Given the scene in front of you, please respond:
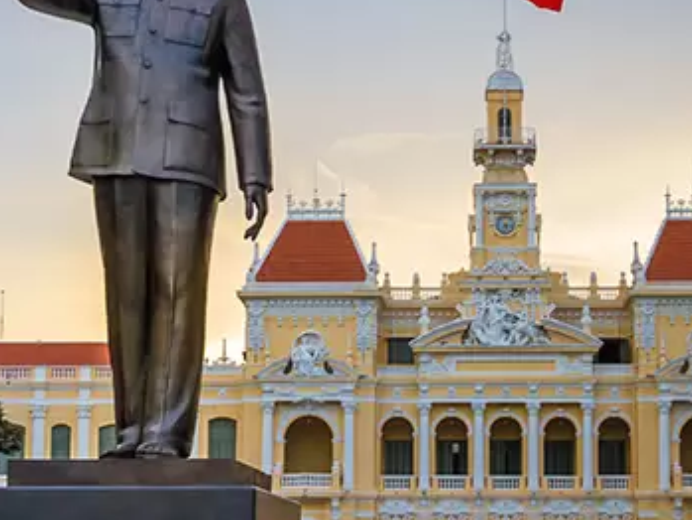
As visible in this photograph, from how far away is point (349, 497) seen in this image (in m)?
58.4

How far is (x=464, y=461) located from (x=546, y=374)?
431 centimetres

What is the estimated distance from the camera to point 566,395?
191 feet

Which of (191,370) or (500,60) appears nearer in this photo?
(191,370)

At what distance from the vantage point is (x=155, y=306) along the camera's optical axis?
33.0 feet

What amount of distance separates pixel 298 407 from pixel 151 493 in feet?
164

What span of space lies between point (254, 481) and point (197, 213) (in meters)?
1.47

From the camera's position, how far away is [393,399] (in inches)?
2335

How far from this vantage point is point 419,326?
6192 centimetres

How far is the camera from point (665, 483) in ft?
189

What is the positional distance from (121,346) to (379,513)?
161ft

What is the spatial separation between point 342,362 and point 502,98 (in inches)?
441

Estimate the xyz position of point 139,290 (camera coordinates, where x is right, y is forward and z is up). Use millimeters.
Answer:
(-1107, 10022, -165)

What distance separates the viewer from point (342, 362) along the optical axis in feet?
193

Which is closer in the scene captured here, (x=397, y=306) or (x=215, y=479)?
(x=215, y=479)

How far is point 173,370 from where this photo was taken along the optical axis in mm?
10025

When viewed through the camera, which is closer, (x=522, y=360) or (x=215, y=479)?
(x=215, y=479)

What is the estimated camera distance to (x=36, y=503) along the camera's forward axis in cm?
921

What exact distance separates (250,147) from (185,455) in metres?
1.76

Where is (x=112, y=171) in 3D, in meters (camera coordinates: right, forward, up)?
(-1.24, 9.90, 0.47)

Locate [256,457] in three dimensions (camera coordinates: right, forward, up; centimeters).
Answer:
(-280, 5866, -621)
